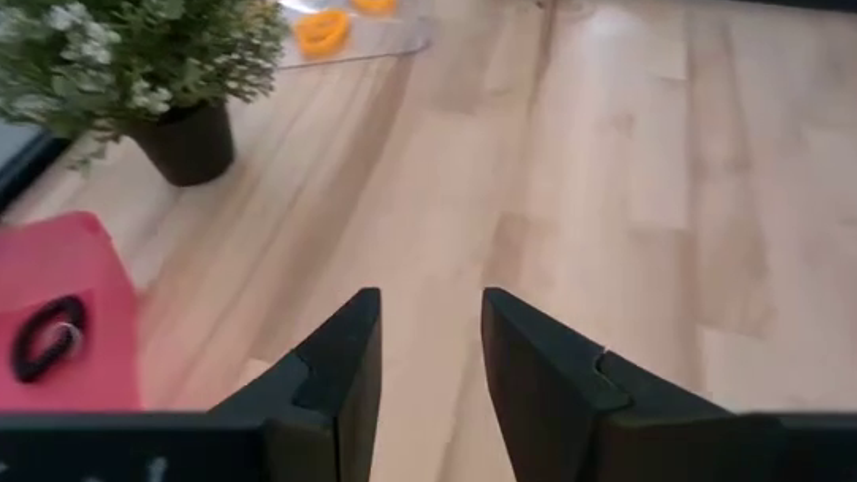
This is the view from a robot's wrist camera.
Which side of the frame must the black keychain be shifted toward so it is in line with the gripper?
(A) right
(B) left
(A)

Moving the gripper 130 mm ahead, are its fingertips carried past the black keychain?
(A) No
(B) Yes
(A)

